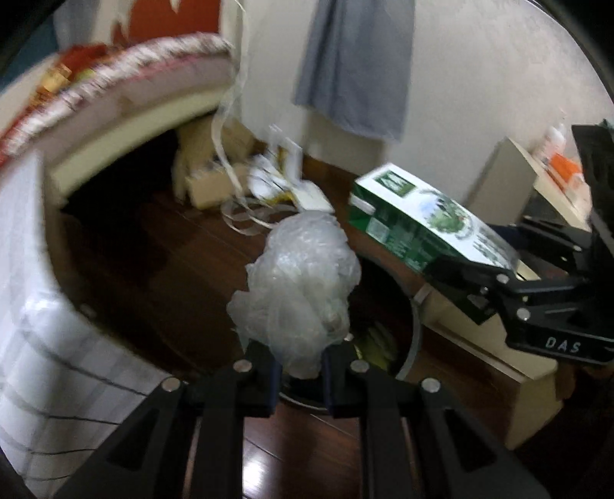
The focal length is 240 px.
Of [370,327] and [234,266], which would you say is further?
[234,266]

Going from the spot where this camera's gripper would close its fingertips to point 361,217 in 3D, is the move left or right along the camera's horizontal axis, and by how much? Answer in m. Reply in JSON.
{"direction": "right", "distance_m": 0.045}

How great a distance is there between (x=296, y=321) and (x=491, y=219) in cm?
63.8

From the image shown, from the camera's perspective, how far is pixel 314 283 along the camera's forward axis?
0.102 metres

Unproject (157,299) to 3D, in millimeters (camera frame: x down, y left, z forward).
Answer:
(96, 363, 517)

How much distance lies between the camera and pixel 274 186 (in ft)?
2.477

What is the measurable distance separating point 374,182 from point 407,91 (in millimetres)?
438

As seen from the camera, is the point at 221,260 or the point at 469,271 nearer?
the point at 469,271

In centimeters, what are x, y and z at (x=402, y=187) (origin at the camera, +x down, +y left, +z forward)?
(-5.3, -7.3, 15.0)

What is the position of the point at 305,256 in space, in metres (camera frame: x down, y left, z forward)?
(-0.003, -0.003, 0.109)

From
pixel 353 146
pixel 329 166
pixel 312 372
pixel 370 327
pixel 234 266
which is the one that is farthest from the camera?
pixel 329 166

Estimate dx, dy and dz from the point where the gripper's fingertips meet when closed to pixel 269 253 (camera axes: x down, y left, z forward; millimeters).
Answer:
(-39, 14, -16)

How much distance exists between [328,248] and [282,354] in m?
0.055

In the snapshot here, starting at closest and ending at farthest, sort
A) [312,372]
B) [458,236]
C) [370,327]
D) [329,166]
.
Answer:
[312,372], [458,236], [370,327], [329,166]

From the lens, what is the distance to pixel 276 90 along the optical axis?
0.680 metres

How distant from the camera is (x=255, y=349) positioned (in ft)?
0.287

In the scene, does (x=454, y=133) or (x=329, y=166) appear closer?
(x=454, y=133)

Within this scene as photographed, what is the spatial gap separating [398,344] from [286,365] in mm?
297

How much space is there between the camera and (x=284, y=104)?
70.9 cm

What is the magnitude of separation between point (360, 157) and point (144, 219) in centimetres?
76.5

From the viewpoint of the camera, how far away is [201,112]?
667 mm

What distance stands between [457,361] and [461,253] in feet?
1.836

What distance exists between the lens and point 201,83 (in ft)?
1.871

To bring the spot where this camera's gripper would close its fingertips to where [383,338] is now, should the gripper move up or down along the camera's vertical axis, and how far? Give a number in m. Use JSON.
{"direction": "down", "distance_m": 0.100}

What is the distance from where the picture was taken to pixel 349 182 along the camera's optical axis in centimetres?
79.0

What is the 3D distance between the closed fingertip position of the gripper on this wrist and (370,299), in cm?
28.8

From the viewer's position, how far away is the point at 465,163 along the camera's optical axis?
0.515 m
